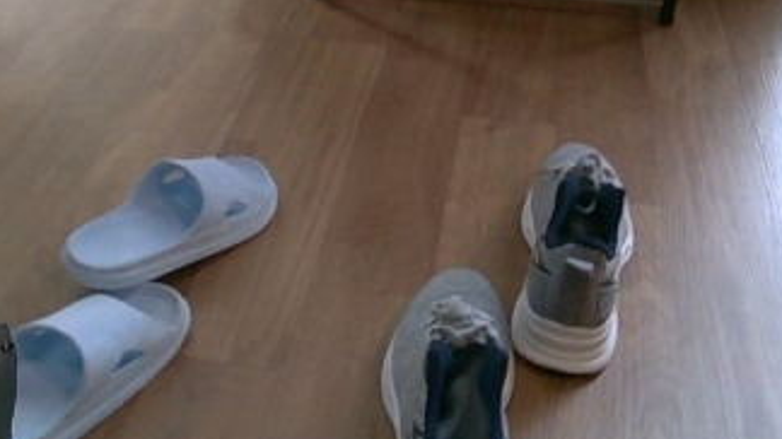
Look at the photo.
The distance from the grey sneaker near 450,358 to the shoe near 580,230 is 8 inches.
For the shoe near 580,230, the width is 3 inches.
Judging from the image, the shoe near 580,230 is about 7 inches long.
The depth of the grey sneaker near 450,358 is 23 inches.
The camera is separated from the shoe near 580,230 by 29 inches.
